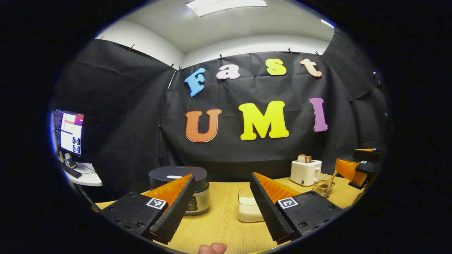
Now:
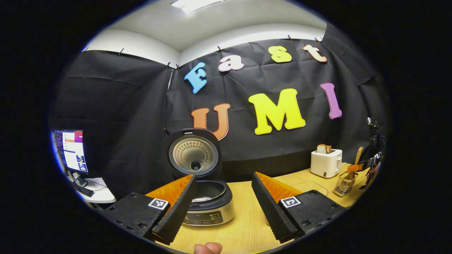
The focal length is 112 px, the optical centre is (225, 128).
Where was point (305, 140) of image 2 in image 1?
[287, 150]
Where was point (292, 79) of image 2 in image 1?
[282, 92]
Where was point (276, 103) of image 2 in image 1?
[263, 113]
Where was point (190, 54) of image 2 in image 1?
[194, 58]
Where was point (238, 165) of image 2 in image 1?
[221, 166]
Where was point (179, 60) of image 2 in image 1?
[182, 62]
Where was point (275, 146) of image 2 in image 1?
[258, 152]
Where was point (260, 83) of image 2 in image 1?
[251, 93]
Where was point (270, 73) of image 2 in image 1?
[263, 84]
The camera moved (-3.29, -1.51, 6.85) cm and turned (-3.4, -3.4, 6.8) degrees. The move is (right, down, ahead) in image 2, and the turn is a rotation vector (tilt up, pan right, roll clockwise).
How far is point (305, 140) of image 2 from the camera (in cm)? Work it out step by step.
In image 1: (287, 150)
Lens distortion: too large to triangulate
Estimated depth ≈ 54.7 cm
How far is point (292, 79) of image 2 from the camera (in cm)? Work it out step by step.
In image 1: (282, 92)
Lens distortion: too large to triangulate
Estimated depth ≈ 59.1 cm
